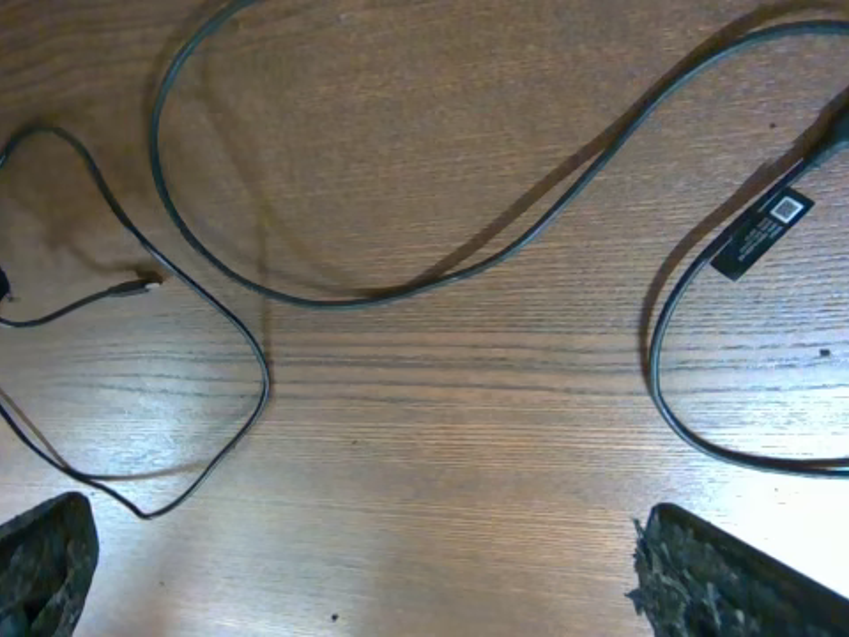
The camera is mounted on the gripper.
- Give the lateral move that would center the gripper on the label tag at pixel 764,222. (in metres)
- 0.141 m to the right
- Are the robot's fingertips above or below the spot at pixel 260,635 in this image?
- above
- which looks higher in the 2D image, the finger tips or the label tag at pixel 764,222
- the label tag at pixel 764,222
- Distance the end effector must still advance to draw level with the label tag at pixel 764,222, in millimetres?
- about 131 mm
